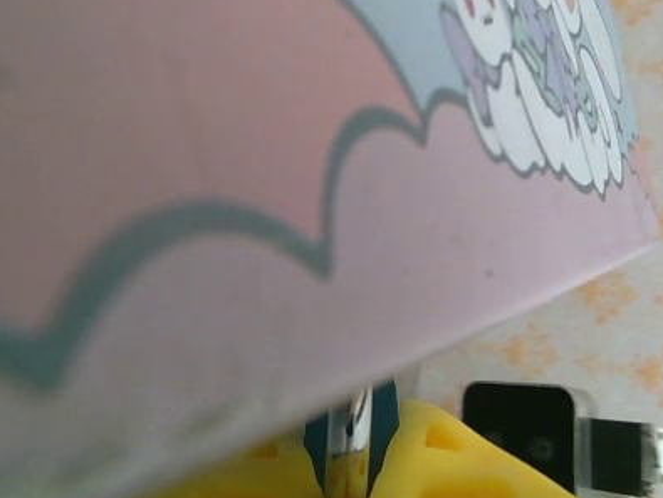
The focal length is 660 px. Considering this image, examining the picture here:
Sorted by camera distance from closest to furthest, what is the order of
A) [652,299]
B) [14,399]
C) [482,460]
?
[14,399] → [482,460] → [652,299]

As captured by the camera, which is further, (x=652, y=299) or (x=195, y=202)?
(x=652, y=299)

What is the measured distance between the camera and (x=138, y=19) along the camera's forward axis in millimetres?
47

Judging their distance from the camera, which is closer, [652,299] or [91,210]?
[91,210]

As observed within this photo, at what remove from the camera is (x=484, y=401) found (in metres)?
0.23

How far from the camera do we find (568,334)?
25.20 inches

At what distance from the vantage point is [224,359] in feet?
0.16

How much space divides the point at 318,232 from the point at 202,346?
16 millimetres

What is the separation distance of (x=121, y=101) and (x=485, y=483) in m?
0.06

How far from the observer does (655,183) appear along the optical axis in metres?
0.61

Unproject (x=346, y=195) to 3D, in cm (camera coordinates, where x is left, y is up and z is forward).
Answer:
(-0.1, 0.5, 6.2)

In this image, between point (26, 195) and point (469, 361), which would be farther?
point (469, 361)

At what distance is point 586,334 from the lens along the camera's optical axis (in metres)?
0.63

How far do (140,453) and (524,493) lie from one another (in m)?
0.04

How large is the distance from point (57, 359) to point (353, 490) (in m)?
0.04

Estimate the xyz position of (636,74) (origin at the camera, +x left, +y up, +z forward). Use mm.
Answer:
(-287, 164, 606)

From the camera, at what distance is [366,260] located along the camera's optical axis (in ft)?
0.21

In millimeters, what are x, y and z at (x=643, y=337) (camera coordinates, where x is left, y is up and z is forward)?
(-292, -83, 617)

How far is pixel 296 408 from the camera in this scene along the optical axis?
54 mm

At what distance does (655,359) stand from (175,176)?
2.154 feet

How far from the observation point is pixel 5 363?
0.04 m

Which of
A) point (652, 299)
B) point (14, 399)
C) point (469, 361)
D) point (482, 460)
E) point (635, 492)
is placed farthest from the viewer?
point (469, 361)
